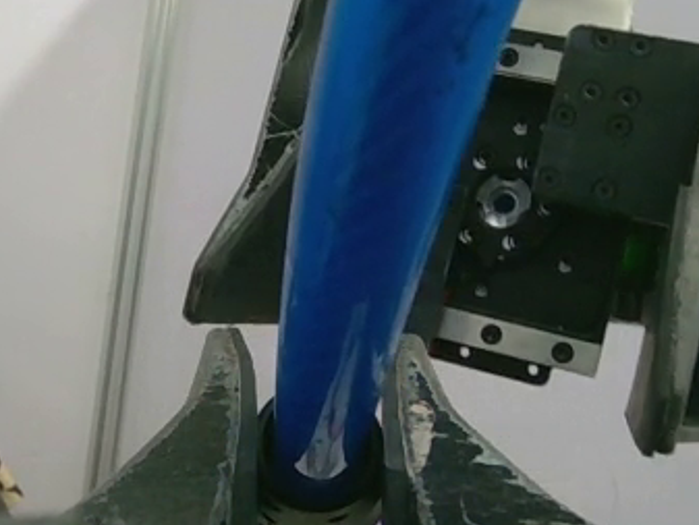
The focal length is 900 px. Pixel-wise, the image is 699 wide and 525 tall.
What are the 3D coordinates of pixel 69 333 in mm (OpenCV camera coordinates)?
(-335, 84, 1069)

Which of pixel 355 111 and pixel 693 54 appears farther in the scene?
pixel 693 54

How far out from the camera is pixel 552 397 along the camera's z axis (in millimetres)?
916

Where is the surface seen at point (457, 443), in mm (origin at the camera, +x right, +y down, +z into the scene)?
(12, 20, 98)

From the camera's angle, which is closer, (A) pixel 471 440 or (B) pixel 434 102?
(B) pixel 434 102

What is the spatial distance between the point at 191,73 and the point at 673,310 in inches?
40.23

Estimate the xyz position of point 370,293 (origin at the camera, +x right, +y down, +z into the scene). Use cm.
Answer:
(0.2, 0.3, 9.0)

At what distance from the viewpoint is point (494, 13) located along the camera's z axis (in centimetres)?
7.0

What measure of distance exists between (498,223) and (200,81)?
0.931m

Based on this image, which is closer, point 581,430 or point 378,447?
point 378,447

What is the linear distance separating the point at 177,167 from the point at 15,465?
15.91 inches

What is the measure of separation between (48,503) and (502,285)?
938 millimetres

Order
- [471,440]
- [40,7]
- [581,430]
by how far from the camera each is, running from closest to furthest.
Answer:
[471,440] < [581,430] < [40,7]

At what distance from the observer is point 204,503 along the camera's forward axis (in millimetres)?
83

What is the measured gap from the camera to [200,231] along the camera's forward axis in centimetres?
110.9

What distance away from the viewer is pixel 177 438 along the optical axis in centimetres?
10.0

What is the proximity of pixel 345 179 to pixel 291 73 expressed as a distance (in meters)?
0.163

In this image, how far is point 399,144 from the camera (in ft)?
0.252

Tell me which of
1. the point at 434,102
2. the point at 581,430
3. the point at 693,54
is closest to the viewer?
the point at 434,102

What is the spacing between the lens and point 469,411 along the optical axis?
95.1cm

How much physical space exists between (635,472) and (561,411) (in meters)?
0.090

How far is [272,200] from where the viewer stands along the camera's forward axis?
0.201 m

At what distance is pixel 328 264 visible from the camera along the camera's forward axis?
0.088 metres
